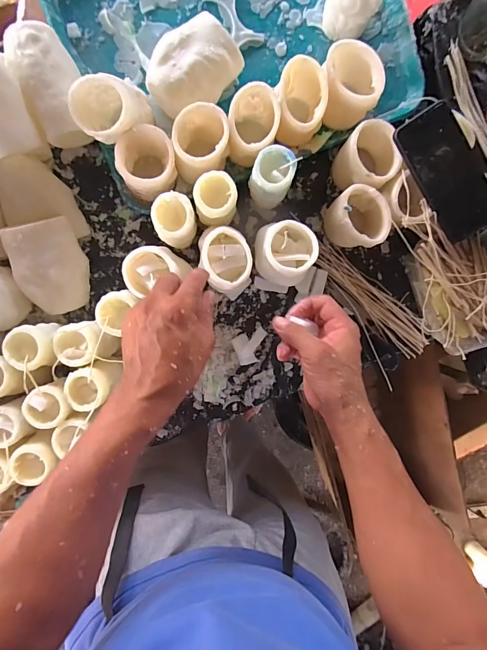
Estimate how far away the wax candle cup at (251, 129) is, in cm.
45.7
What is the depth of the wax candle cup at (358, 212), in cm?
48.1
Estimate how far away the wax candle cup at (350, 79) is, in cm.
45.0
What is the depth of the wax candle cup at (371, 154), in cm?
47.1
